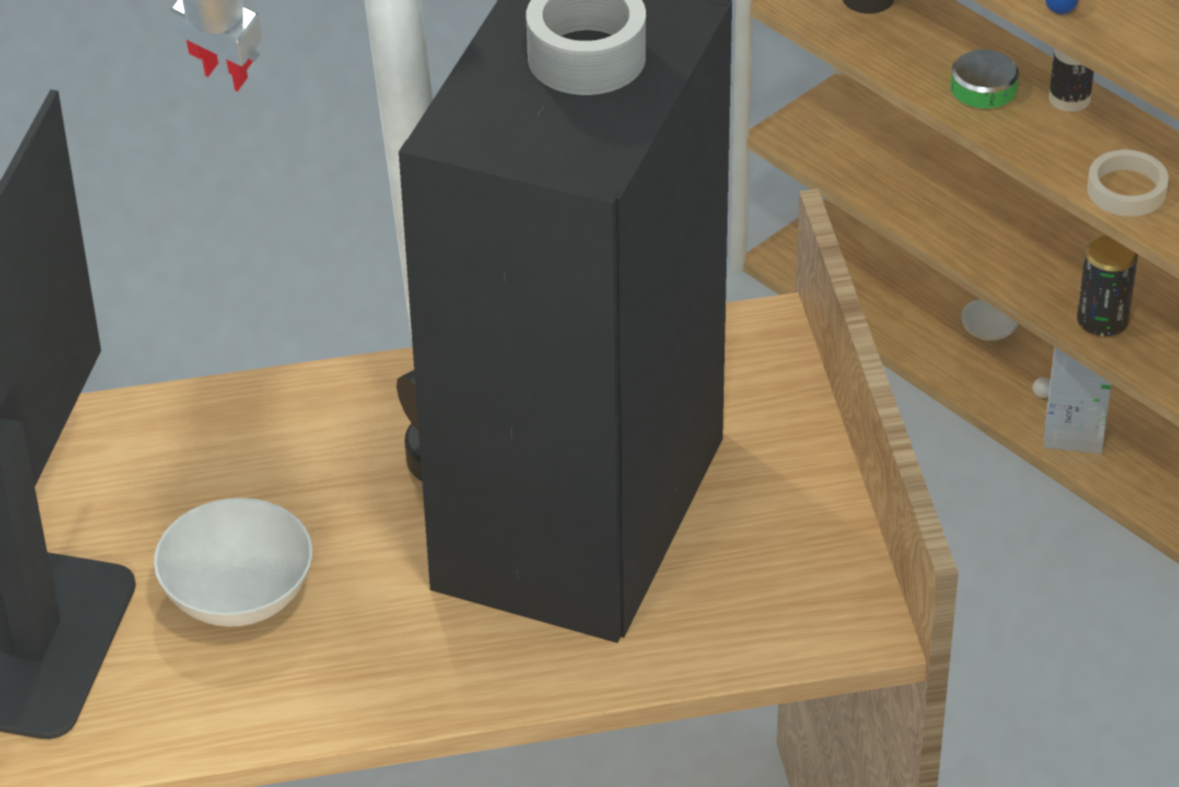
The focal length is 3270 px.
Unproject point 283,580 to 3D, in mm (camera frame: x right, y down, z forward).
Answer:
(-297, 181, 3172)

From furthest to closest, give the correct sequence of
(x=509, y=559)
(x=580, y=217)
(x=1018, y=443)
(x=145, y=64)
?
(x=145, y=64) > (x=1018, y=443) > (x=509, y=559) > (x=580, y=217)

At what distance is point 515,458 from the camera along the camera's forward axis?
299.2 cm

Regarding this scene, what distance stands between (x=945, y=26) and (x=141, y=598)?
1559mm

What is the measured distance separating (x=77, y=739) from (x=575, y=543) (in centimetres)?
49.8

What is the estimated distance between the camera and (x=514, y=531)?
10.050 feet

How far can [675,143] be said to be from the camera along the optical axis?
9.369 ft

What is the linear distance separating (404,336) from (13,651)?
1490 millimetres

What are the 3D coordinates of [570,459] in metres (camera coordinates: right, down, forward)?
(-0.017, 0.060, 2.965)

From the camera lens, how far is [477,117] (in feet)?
9.218

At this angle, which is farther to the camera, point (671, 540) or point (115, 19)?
point (115, 19)

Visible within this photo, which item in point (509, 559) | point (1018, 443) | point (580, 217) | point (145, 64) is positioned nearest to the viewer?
point (580, 217)

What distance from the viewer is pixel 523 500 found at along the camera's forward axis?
3029mm

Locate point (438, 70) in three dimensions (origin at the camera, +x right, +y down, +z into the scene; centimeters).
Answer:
(-22.8, -48.9, 494.7)

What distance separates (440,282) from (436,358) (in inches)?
3.82

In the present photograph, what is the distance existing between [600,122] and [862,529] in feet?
2.014

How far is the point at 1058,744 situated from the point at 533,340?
1.375 metres

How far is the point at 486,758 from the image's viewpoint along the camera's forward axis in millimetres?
4000

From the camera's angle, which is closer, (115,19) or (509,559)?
(509,559)

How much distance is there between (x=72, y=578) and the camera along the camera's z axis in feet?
10.419

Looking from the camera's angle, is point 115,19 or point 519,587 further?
point 115,19

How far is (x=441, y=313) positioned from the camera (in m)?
2.896

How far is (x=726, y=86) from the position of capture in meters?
2.973
